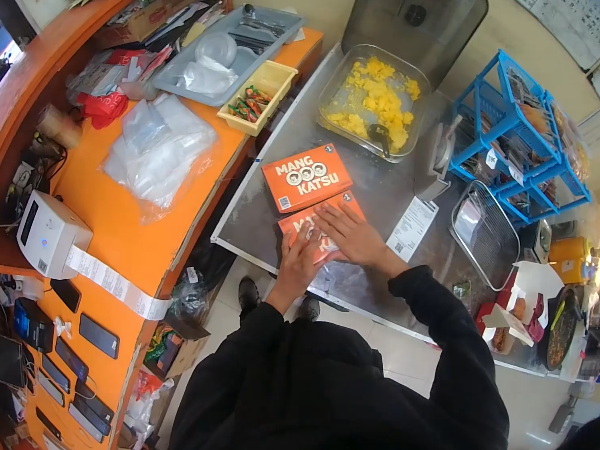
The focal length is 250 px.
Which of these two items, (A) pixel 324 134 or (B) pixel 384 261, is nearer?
(B) pixel 384 261

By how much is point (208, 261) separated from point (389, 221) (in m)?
0.864

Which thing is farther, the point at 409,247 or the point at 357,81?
the point at 357,81

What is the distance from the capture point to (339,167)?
52.9 cm

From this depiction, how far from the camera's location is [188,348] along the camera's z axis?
0.844 meters

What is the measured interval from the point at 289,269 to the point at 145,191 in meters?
0.423

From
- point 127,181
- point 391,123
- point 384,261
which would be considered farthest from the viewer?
point 391,123

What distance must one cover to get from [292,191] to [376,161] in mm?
259

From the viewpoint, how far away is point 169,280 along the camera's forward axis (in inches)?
21.50

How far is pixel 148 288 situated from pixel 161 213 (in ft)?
0.619

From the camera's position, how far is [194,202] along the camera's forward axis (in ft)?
1.824

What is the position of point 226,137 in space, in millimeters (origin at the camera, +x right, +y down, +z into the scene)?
(-202, -241, 632)

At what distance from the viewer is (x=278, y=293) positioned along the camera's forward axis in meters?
0.468

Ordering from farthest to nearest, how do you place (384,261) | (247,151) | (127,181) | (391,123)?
1. (247,151)
2. (391,123)
3. (127,181)
4. (384,261)

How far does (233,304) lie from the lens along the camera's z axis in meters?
1.195

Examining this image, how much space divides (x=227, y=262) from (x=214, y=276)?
11.3 centimetres

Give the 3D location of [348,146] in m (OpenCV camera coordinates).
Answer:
(0.126, -0.202, 0.611)

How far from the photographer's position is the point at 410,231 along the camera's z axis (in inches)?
22.84

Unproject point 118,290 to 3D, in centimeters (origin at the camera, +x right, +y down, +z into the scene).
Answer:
(-46.9, 17.4, 50.2)

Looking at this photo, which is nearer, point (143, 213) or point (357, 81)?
point (143, 213)

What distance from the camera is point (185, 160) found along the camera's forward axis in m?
0.571

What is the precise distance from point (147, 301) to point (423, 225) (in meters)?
0.722

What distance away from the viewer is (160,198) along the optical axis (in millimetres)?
549
